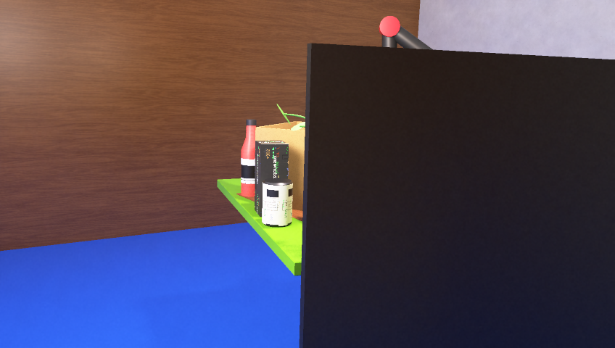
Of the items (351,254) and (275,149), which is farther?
(275,149)

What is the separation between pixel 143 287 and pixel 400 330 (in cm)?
201.9

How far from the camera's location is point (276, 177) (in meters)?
1.26

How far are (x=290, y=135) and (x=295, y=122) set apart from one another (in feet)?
0.87

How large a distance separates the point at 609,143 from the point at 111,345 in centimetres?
196.6

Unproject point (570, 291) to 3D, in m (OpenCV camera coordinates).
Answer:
(0.606, 0.270, 1.155)

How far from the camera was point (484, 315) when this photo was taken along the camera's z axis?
3.533 feet

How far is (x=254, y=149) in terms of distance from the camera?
1499 millimetres

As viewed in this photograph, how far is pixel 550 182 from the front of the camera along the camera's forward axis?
1071 mm

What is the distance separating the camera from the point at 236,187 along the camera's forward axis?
5.401ft

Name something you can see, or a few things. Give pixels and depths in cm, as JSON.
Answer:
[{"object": "can", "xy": [277, 202], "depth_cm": 120.3}, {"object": "bottle", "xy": [248, 160], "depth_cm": 150.0}]

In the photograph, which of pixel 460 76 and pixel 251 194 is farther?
pixel 251 194

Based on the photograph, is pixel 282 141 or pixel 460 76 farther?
pixel 282 141

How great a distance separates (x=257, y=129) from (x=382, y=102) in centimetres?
56.8

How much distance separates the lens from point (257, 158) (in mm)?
1316

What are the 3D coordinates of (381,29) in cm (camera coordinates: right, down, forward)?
(24.5, -48.1, 166.7)

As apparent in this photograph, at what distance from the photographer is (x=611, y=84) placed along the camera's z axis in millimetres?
1081

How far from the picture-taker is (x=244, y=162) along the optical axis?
1.50 metres
